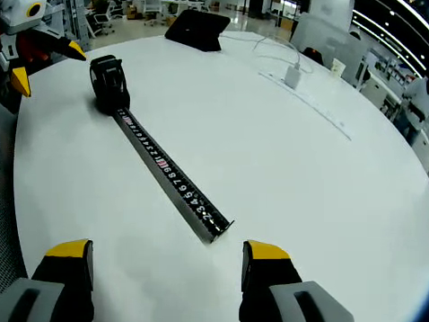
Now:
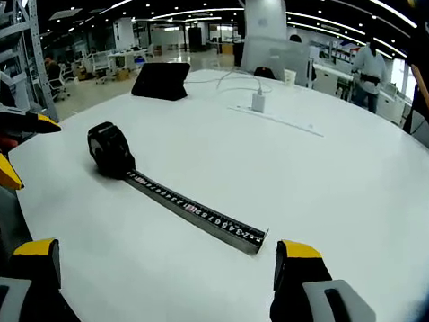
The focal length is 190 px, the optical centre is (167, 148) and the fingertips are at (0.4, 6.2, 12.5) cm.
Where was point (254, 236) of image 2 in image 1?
[215, 222]
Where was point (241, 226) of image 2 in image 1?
[206, 203]
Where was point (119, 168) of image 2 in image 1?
[111, 104]
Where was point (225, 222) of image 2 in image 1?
[191, 192]
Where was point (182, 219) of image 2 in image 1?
[149, 172]
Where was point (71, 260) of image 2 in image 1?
[31, 178]
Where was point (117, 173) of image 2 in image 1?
[107, 107]
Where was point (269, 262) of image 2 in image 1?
[230, 257]
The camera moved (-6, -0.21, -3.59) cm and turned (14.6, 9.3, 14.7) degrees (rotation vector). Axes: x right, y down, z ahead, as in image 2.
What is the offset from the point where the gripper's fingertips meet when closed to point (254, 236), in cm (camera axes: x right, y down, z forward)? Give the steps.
In image 1: (215, 222)
Lens distortion: too large to triangulate
Depth by eye ≈ 18.7 cm
Right of the camera ≈ 10.0 cm
Down from the camera ≈ 10.1 cm
From the fingertips = (right, down, depth) − fingertips = (10.0, 10.1, 18.7) − (0.4, 6.2, 12.5) = (9.6, 3.9, 6.2) cm
Between the fingers? no
